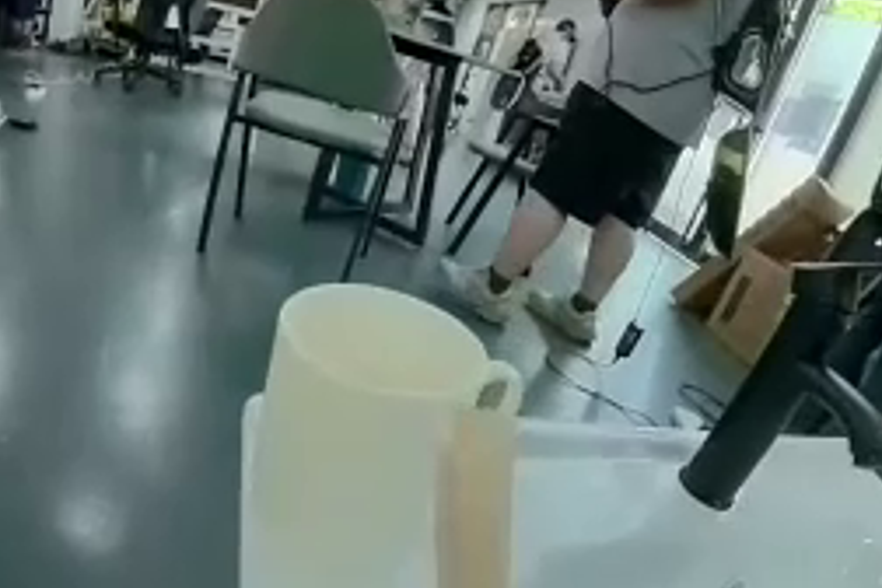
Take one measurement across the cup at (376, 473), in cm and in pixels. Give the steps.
Physical span ≈ 11.8 cm
Endpoints: (358, 570), (410, 298)
Span in the image = √((410 − 358)² + (570 − 298)²) = 277 px
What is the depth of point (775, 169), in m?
3.454
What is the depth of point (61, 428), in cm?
76.9
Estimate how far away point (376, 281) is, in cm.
167.6
